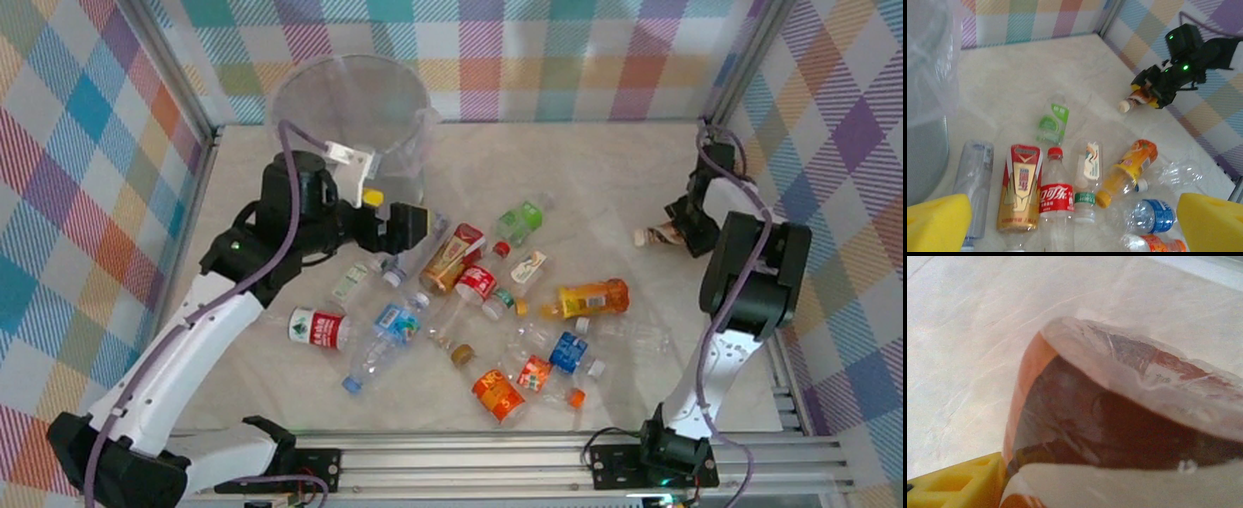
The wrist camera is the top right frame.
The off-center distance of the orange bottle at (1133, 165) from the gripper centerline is 5 inches to the right.
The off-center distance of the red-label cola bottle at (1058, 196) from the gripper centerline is 1 inch to the left.
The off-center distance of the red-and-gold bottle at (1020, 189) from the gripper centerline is 3 inches to the left.
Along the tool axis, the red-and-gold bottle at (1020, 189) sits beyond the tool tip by 7 inches.
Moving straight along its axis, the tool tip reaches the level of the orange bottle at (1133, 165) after 11 inches.
